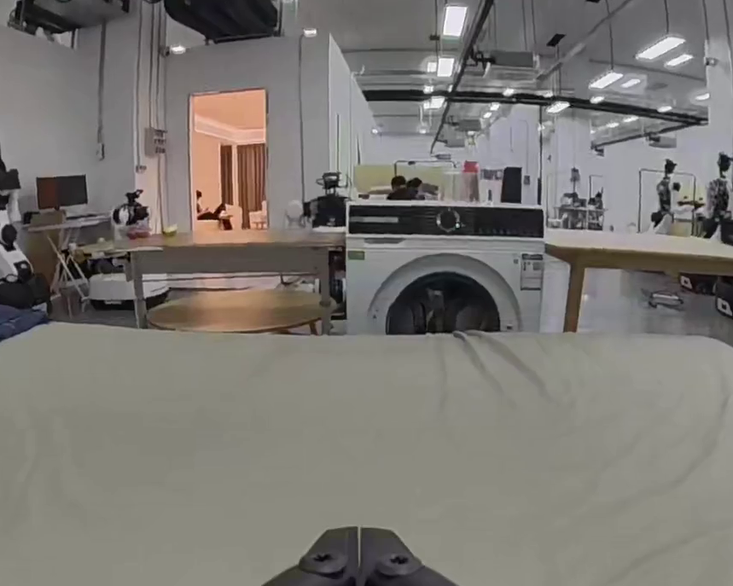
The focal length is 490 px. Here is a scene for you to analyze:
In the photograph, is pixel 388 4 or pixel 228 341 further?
pixel 388 4

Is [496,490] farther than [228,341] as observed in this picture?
No

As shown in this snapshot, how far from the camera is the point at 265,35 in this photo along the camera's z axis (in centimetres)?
593.8

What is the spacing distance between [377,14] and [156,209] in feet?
18.565

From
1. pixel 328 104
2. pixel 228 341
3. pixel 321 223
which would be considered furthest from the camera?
pixel 328 104

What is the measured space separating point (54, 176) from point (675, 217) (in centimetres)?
788.0

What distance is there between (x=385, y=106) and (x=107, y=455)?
846.5 centimetres

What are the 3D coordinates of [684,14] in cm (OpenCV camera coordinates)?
(506.6, -451.7, 586.6)

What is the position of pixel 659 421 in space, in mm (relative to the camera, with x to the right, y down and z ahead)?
(398, 169, 567)

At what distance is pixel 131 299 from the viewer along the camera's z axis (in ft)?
12.217

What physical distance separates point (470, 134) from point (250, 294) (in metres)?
6.772

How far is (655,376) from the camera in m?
0.729

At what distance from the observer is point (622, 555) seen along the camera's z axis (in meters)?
0.336

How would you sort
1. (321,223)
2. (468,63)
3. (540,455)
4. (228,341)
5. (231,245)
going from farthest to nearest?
(468,63), (321,223), (231,245), (228,341), (540,455)

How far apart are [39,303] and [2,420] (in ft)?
11.139

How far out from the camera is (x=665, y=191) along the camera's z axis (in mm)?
5576

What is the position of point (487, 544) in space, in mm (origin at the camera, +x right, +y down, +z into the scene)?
(105, 214, 370)

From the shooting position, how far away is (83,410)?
0.610 meters

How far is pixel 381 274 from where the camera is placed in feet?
4.613

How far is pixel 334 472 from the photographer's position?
1.601 ft

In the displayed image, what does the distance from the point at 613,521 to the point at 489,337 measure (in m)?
0.605

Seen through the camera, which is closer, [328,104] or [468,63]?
[328,104]

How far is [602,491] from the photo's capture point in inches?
16.93
